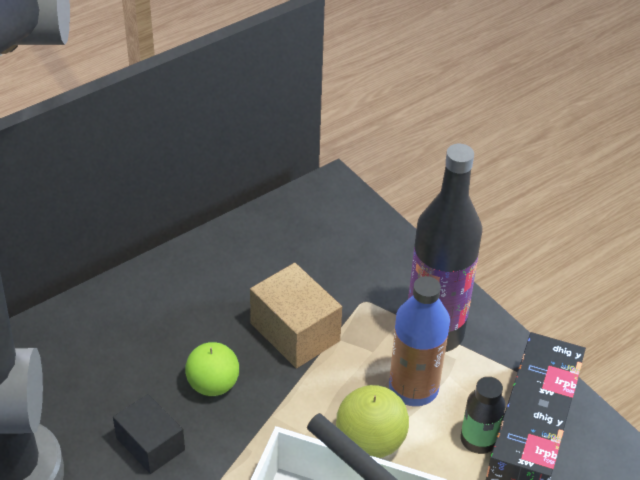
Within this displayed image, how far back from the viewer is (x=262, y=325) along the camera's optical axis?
1521 millimetres

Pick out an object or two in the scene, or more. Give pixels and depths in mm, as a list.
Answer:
- bottle (419, 344): 1381 mm

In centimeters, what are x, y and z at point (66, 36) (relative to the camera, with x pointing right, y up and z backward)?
(-27.3, 21.9, -131.7)

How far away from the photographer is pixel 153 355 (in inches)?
59.42

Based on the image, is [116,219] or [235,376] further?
[116,219]

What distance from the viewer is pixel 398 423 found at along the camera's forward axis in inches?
53.93

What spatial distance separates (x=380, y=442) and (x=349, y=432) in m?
0.04

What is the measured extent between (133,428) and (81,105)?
0.40 metres

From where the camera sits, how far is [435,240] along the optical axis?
54.72 inches

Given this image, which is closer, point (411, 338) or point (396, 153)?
point (411, 338)

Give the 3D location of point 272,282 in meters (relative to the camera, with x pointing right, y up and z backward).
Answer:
(-0.059, -0.052, -1.507)

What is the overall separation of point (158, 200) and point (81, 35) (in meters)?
1.74

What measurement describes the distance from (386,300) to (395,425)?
251 mm

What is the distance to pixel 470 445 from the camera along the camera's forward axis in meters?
1.42

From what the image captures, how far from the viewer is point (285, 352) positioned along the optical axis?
1.50m

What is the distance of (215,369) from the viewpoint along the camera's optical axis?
4.689 ft

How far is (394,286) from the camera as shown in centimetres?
159.9

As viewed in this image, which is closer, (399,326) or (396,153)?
(399,326)
